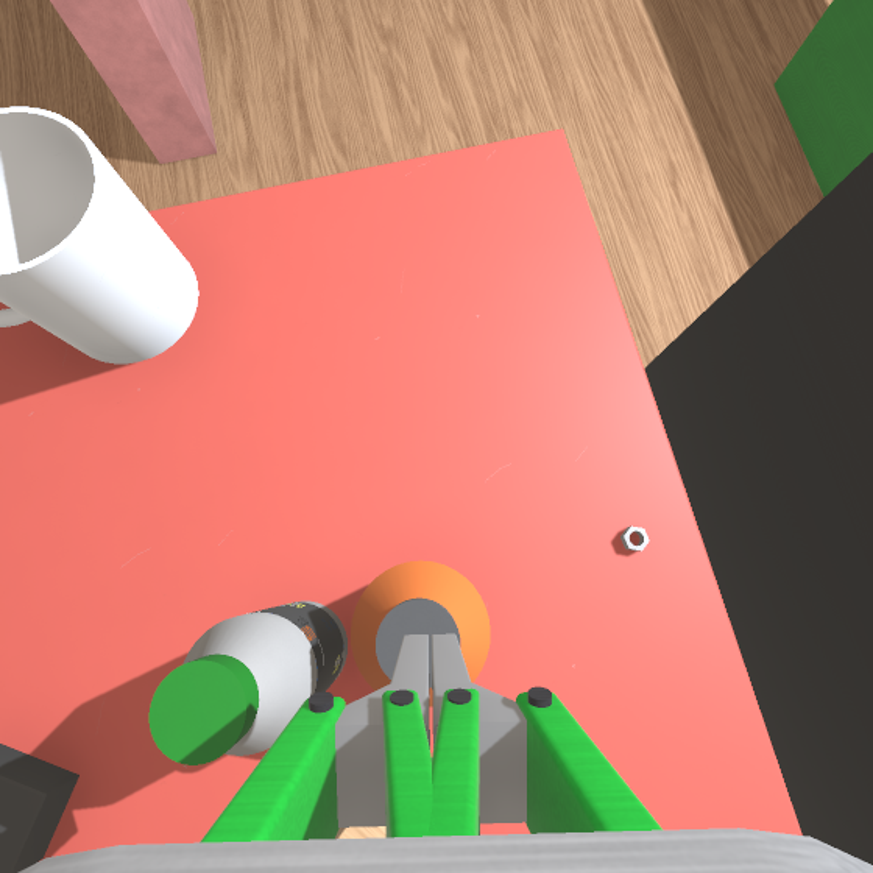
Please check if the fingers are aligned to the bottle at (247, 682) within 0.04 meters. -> no
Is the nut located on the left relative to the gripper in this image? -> no
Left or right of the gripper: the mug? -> left
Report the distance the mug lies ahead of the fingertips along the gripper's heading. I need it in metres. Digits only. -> 0.148
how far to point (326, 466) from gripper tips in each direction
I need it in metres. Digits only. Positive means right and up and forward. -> -0.061, 0.021, 0.202
